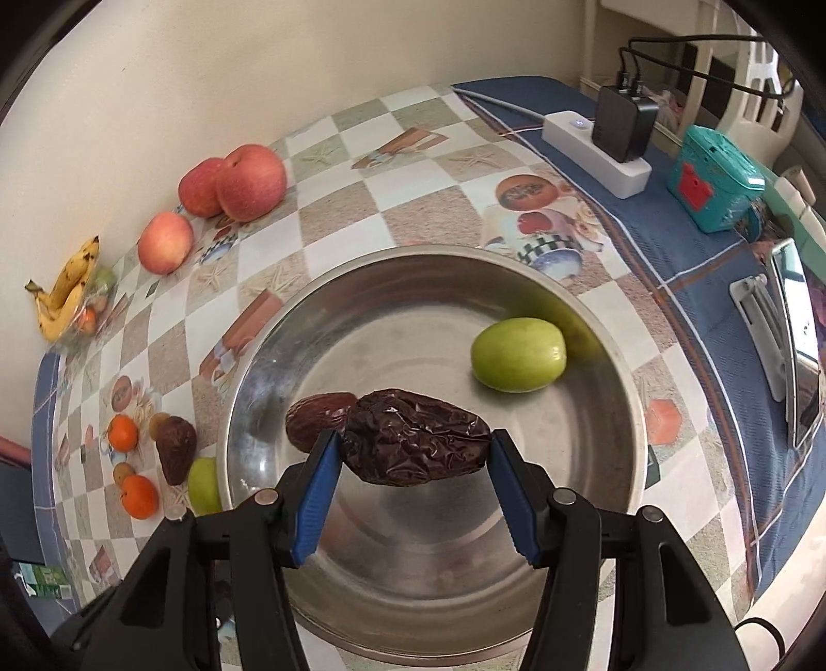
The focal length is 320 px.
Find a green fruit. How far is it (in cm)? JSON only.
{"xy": [517, 354], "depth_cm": 14.7}
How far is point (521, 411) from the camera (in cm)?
16.9
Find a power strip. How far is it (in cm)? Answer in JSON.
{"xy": [590, 150], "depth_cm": 20.8}
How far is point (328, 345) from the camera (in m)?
0.199
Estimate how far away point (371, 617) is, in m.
0.127
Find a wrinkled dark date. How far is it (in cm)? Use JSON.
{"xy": [416, 436], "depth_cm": 10.5}
